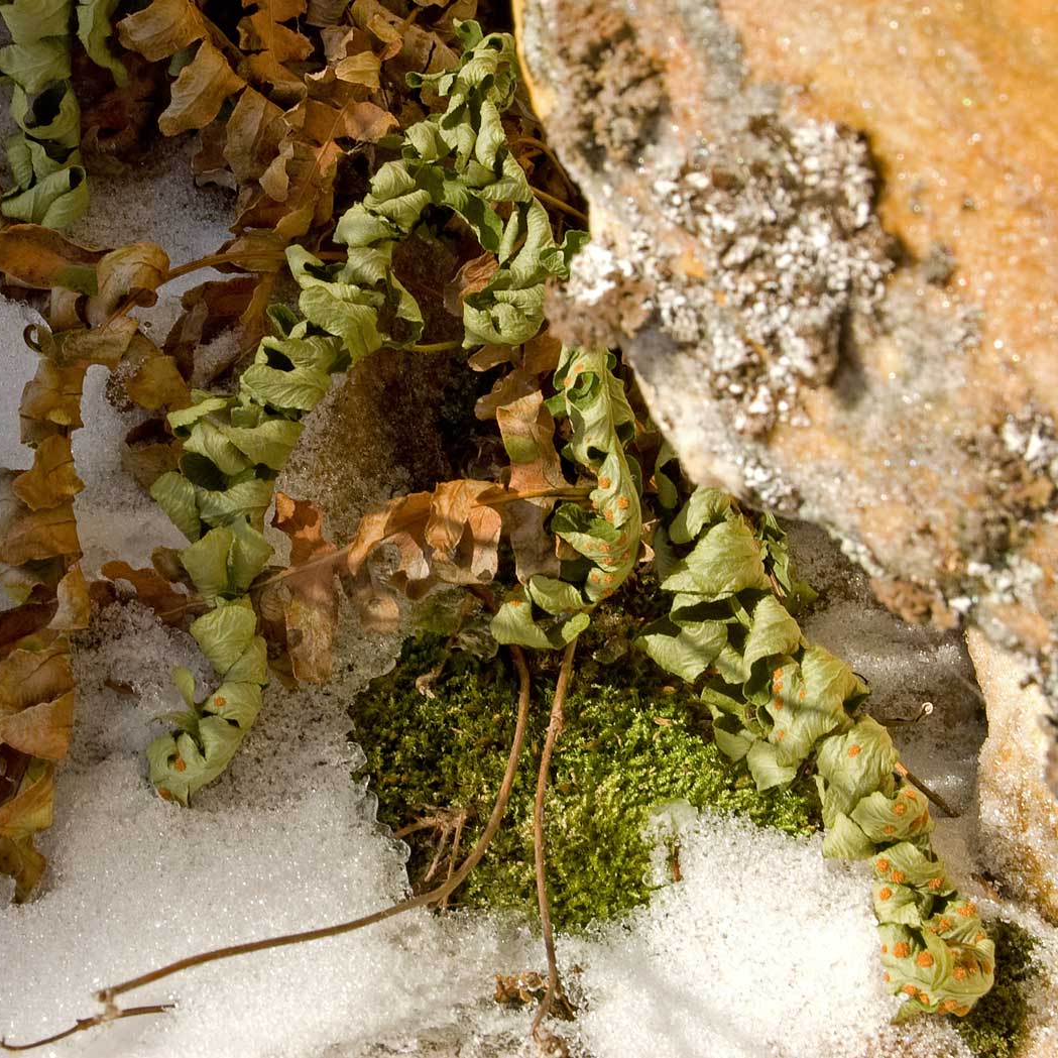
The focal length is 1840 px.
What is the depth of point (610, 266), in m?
0.227
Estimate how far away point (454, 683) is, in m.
0.290
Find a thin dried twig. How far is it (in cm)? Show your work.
Position in the image: (338, 926)
Opposite edges: (11, 1050), (523, 744)
Apparent size = √((523 − 11)² + (1050 − 744)²) = 596 px
Real size ≈ 8.8 cm
Depth = focal length × real size ÷ apparent size = 1840 × 8.8 ÷ 596 = 27.2 cm
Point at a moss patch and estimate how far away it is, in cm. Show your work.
Position in the image: (587, 772)
Opposite edges: (355, 735), (816, 811)
Apparent size = √((816 − 355)² + (811 − 735)²) = 467 px
Real size ≈ 7.4 cm
Depth = focal length × real size ÷ apparent size = 1840 × 7.4 ÷ 467 = 29.2 cm
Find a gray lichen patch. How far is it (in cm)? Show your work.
Position in the image: (755, 259)
Opposite edges: (736, 427), (787, 121)
Apparent size = √((787 − 736)² + (427 − 121)²) = 310 px
Real size ≈ 3.7 cm
Depth = focal length × real size ÷ apparent size = 1840 × 3.7 ÷ 310 = 22.0 cm
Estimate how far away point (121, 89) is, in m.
0.300
